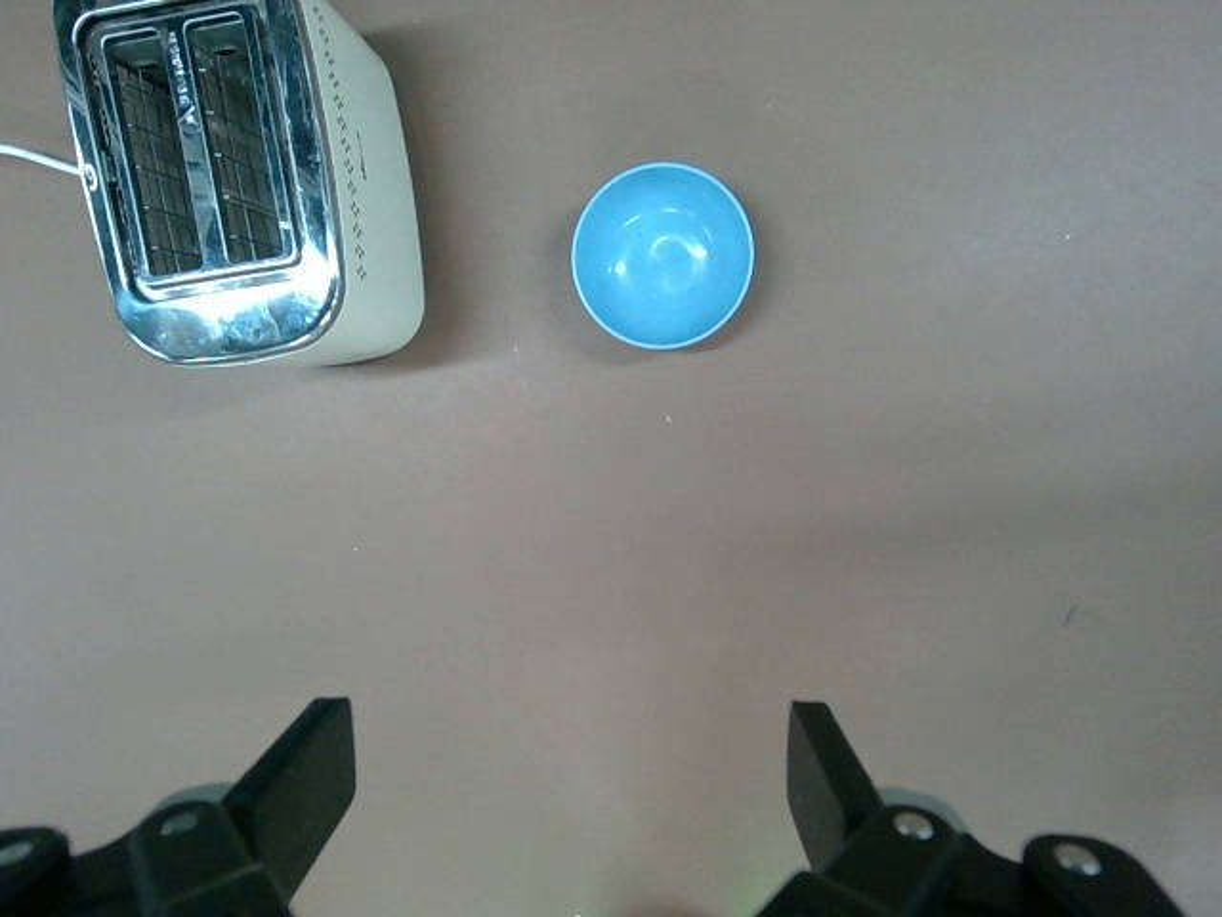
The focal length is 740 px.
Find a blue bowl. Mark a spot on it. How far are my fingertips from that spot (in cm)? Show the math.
Where the fingertips would meet: pixel (570, 746), depth: about 16.4 cm
Blue bowl: pixel (663, 247), depth: about 58.8 cm
Ahead = object depth - fingertip depth = 58.8 - 16.4 = 42.4 cm
Right of the fingertips: about 4.7 cm
Down from the fingertips: about -23.7 cm
Total distance = sqrt(ahead^2 + right^2 + down^2) = sqrt(42.4^2 + 4.7^2 + (-23.7)^2) = 48.8 cm
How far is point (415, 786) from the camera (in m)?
0.678
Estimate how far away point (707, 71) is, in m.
0.579
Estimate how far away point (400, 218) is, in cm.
54.8
